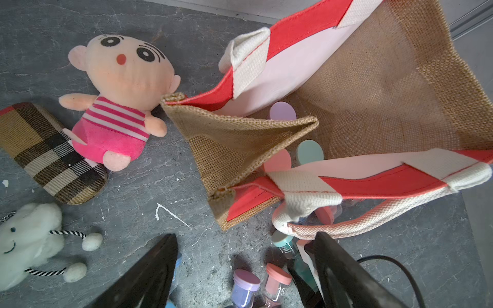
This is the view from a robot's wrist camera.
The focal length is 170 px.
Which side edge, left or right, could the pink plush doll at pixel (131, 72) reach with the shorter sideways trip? left
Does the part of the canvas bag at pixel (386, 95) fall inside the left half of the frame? no
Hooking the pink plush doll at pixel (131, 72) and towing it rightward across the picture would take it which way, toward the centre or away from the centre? toward the centre
